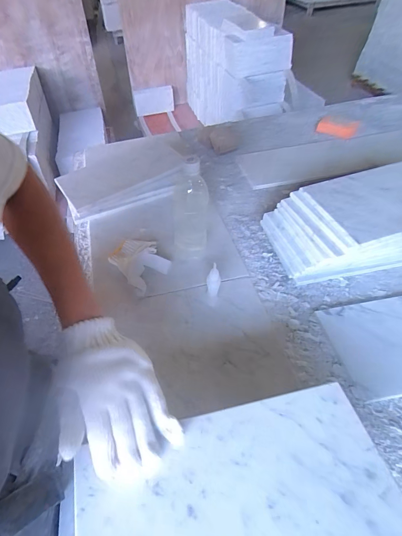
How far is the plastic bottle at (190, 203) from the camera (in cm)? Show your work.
Endpoints: (190, 156), (190, 262)
Physical size ~ 19.3 cm
Size in pixels = 262 - 156 = 106 px
Focal length ~ 300 px
Distance = focal length * physical size / size in pixels = 300 * 19.3 / 106 = 54.6 cm
